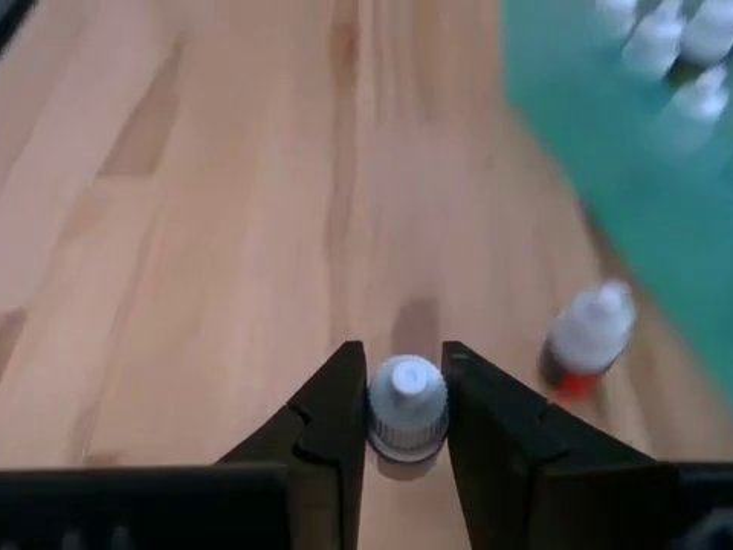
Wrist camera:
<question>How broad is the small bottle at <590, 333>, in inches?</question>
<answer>roughly 0.8 inches</answer>
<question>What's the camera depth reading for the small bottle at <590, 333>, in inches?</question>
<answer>roughly 4.9 inches</answer>
